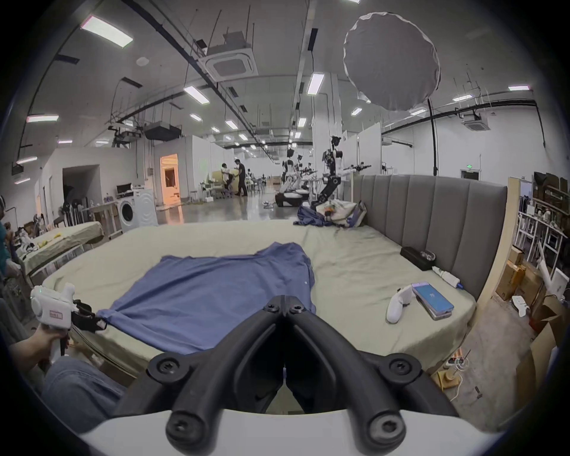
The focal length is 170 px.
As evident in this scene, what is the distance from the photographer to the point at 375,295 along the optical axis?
413mm

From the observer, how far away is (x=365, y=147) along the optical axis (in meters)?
2.778

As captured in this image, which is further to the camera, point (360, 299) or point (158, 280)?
point (158, 280)

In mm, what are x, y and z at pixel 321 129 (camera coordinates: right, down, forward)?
(1352, -3628, 5457)

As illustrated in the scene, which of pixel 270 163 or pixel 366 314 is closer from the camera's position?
pixel 366 314

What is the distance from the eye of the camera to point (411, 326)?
0.930 ft

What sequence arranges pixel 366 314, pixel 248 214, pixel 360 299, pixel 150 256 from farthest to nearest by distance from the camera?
pixel 248 214 > pixel 150 256 > pixel 360 299 > pixel 366 314

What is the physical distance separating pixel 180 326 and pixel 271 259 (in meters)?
0.404

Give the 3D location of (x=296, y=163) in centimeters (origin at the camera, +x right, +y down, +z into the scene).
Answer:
(34.8, -192.9, 475.0)

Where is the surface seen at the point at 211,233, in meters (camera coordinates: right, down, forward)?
(-0.458, 0.030, 0.987)

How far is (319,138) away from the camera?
5.555m

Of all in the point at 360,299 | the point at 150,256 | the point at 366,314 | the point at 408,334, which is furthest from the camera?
the point at 150,256

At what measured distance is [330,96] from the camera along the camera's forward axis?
4.974 m

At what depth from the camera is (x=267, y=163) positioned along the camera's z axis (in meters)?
6.987

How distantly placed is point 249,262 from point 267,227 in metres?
0.483

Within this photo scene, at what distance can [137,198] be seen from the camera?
2213 mm

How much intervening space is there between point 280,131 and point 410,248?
7993 mm

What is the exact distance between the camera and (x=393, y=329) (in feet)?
0.948

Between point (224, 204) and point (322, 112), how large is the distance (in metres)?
4.915

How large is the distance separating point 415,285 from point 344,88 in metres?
7.604

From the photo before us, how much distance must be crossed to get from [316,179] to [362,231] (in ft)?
10.636

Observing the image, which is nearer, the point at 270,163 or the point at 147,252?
the point at 147,252

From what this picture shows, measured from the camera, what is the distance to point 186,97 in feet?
14.580
